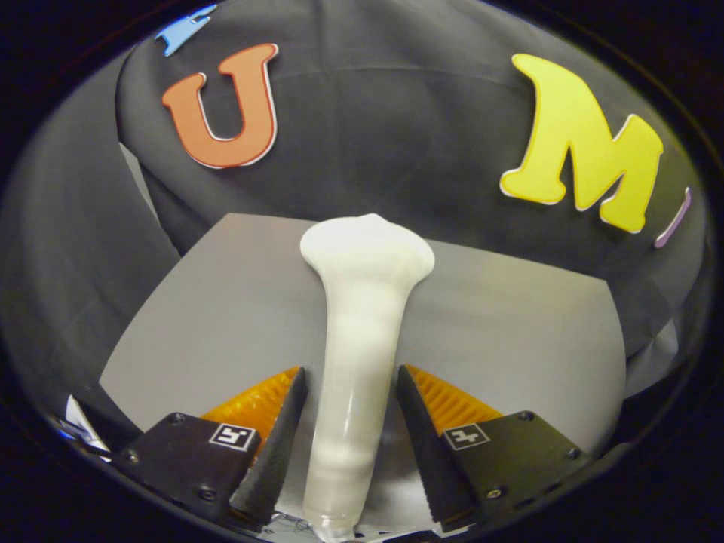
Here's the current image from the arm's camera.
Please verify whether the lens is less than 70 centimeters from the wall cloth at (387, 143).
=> yes
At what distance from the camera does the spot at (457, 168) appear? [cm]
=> about 31.5 centimeters
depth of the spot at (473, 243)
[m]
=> about 0.407 meters
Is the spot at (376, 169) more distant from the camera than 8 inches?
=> yes
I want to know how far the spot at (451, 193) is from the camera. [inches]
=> about 13.8 inches
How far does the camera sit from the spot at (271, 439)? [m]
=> about 0.059 meters
